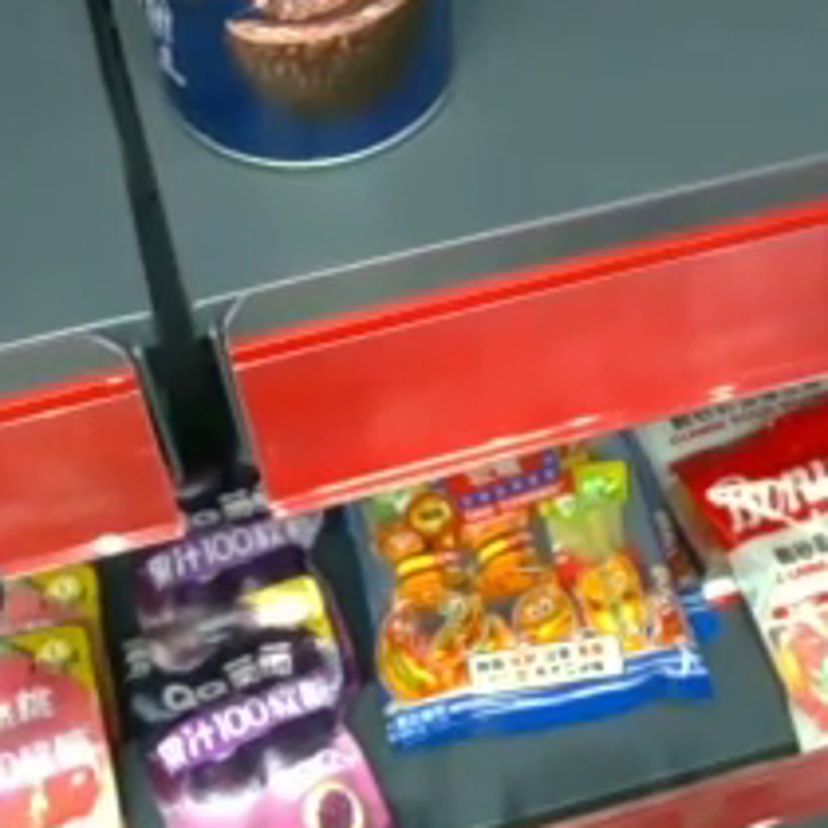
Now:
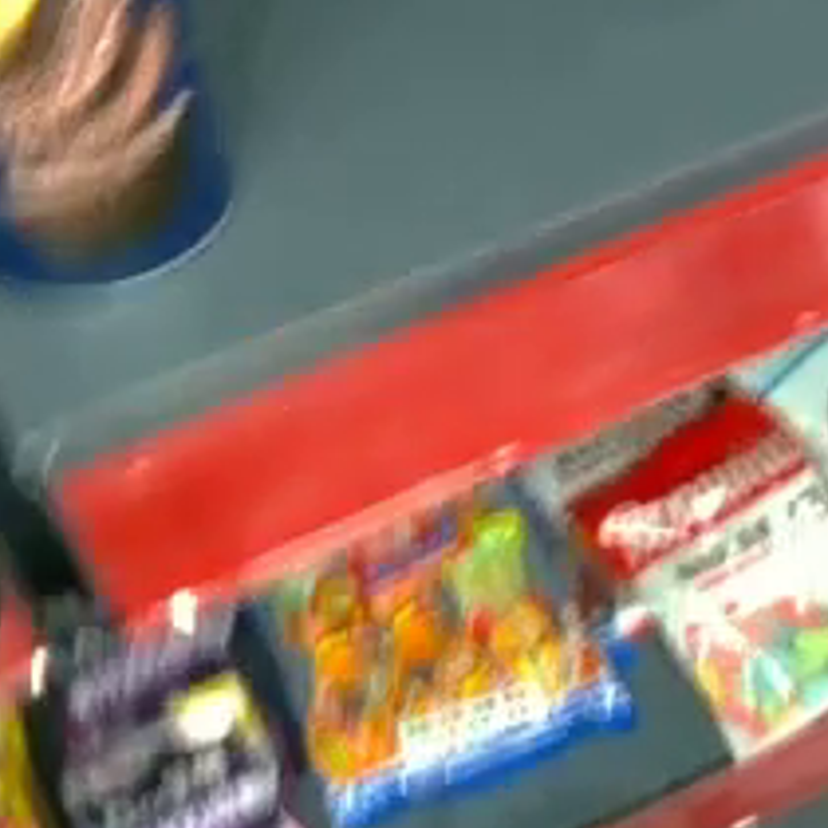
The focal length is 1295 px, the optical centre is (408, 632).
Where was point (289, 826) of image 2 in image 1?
[344, 735]
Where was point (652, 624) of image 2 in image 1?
[740, 601]
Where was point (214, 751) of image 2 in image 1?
[283, 648]
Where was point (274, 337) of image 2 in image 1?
[461, 242]
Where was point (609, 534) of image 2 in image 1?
[712, 503]
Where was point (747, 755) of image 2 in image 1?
[811, 747]
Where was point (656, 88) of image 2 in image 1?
out of view
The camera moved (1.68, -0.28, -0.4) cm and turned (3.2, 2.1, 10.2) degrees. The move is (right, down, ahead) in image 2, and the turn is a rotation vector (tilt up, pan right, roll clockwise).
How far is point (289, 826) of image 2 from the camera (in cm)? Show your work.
Same point in image 1: (344, 735)
Lens distortion: small
With the camera's turn undone = (344, 735) rotated by (-3.2, -2.1, -10.2) degrees = (322, 822)
Disparity in x = 322 - 289 = 33 px
Pixels from centre = 322 - 408 = -86 px
Depth = (focal length * move right - pixels from centre * move ahead) / disparity = (1295 * 1.68 - (-86) * (-0.4)) / 33 = (2175.6 - 34.4) / 33 = 2141.2 / 33 = 64.9 cm
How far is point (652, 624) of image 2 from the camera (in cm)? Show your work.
Same point in image 1: (740, 601)
Lens distortion: small
With the camera's turn undone = (740, 601) rotated by (-3.2, -2.1, -10.2) degrees = (686, 619)
Disparity in x = 686 - 652 = 34 px
Pixels from centre = 686 - 408 = 278 px
Depth = (focal length * move right - pixels from centre * move ahead) / disparity = (1295 * 1.68 - 278 * (-0.4)) / 34 = (2175.6 - (-111.2)) / 34 = 2286.8 / 34 = 67.3 cm
